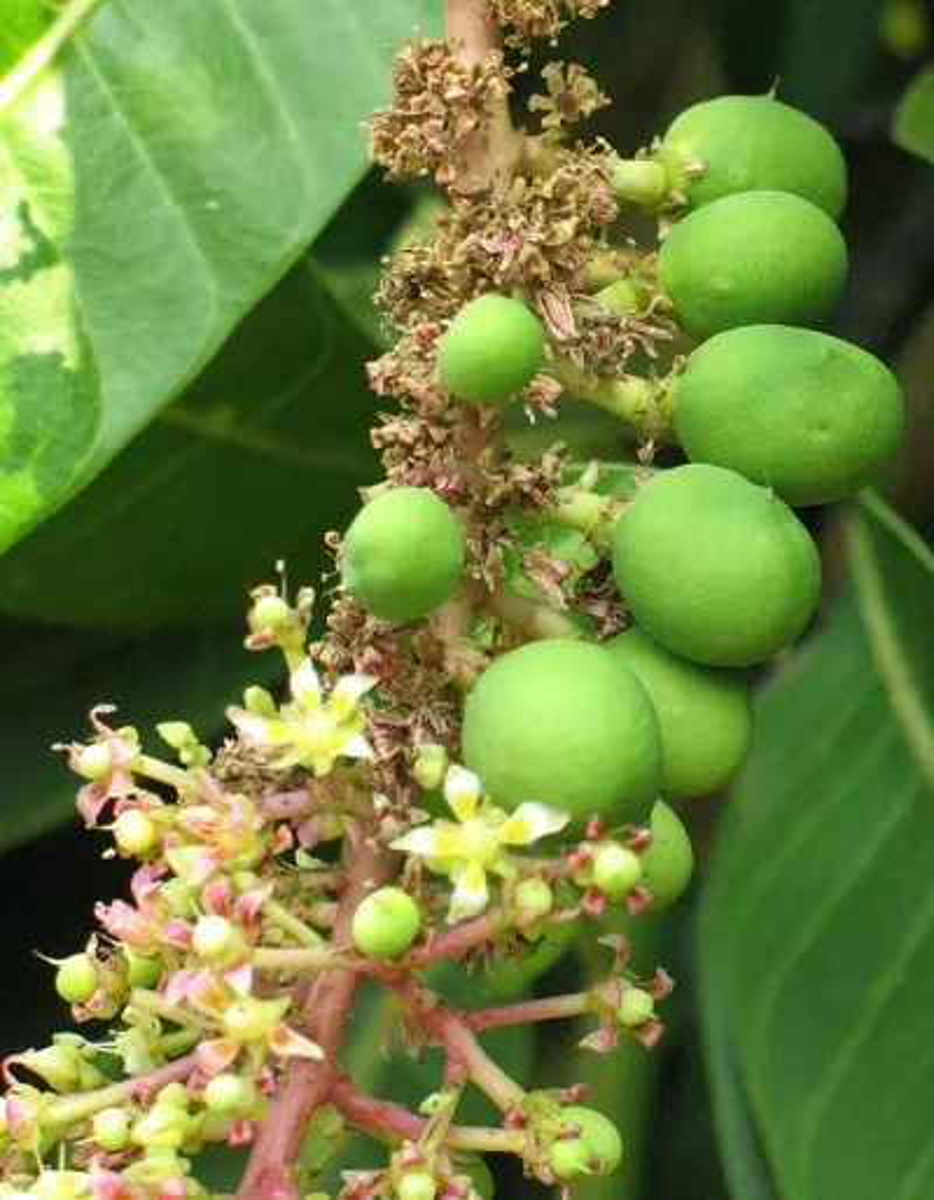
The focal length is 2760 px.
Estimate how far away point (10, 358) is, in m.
0.175
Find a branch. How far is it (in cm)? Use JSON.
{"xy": [414, 1124], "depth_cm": 14.4}
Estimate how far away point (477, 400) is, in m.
0.147
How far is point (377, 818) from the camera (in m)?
0.149
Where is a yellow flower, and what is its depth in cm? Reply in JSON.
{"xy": [477, 841], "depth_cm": 13.9}
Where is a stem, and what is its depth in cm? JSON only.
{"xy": [328, 1035], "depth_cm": 14.4}
